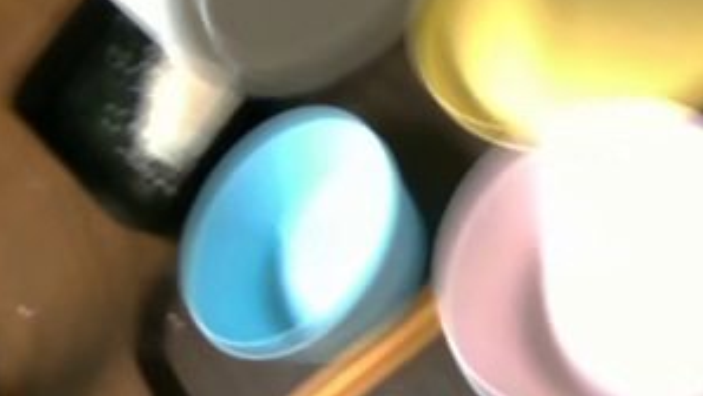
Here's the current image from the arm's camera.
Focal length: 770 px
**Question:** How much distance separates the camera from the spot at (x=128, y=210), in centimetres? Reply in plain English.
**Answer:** From where the picture was taken, the spot at (x=128, y=210) is about 50.8 centimetres away.

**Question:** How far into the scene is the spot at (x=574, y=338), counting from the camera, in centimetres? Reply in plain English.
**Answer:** Seen from the camera, the spot at (x=574, y=338) lies at a depth of 29.3 centimetres.

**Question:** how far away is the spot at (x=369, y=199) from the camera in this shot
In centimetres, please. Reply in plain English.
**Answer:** From the look of it, the spot at (x=369, y=199) is 38.8 centimetres from the camera.

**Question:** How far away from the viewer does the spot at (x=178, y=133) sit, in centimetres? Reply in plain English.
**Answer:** From where the picture was taken, the spot at (x=178, y=133) is about 52.3 centimetres away.

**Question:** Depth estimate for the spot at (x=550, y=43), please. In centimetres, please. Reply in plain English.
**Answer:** Measured from the camera, the spot at (x=550, y=43) is 37.0 centimetres away.

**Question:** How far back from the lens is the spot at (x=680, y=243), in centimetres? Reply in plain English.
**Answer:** The distance from the camera to the spot at (x=680, y=243) comes out to 27.7 centimetres.

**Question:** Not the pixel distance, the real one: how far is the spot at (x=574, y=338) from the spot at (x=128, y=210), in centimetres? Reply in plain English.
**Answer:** The vector from the spot at (x=574, y=338) to the spot at (x=128, y=210) has a length of 32.0 centimetres.

